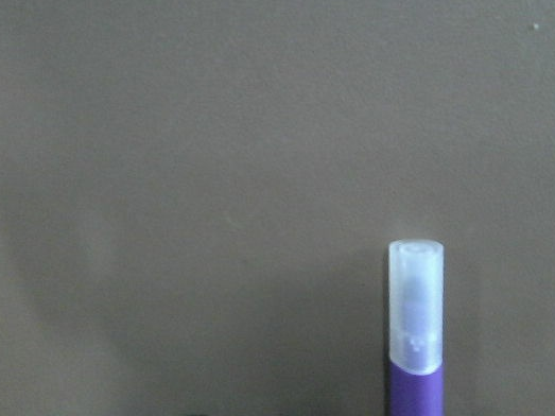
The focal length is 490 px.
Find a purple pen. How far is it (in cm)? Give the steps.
Position in the image: (416, 259)
Edge pixels: (389, 327), (441, 327)
Span in pixels = 441 - 389 = 52 px
Physical span: about 1.5 cm
Depth = focal length * physical span / span in pixels = 490 * 1.5 / 52 = 14.1 cm
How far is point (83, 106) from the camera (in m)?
0.145
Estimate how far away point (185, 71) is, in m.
0.143
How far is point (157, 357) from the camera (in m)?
0.156
